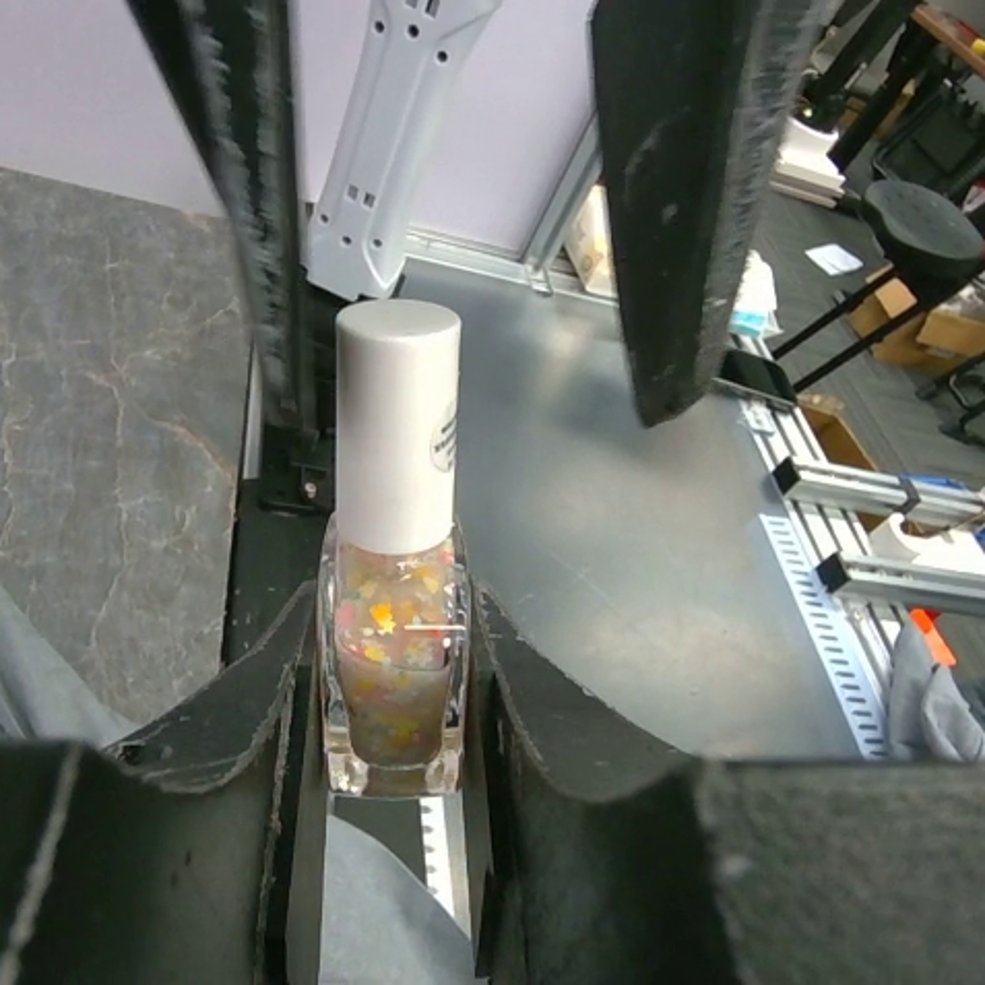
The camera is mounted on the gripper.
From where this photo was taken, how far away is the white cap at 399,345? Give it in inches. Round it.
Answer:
4 in
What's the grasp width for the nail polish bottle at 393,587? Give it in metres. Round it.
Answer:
0.02 m
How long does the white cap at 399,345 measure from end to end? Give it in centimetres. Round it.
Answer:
3 cm
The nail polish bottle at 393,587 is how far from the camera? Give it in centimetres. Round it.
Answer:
11 cm
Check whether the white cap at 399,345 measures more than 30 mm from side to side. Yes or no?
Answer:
no
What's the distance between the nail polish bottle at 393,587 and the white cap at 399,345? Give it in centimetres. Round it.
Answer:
3 cm
